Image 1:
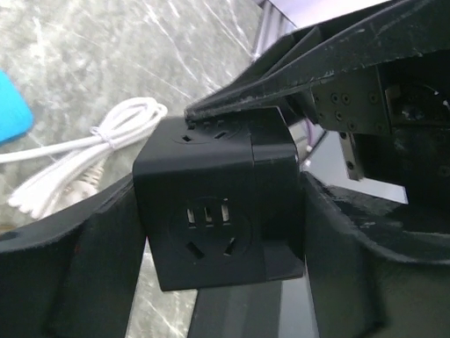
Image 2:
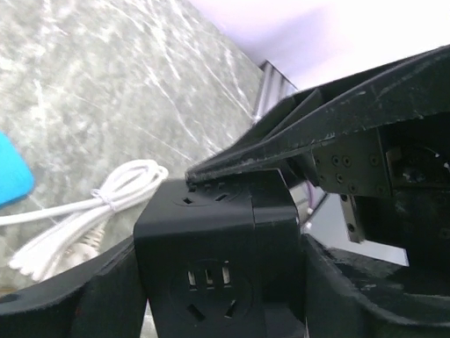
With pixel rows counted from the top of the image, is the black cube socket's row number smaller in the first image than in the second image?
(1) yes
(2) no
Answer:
1
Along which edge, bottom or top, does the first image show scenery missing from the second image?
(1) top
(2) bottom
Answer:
2
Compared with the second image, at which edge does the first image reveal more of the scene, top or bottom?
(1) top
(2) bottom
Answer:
2
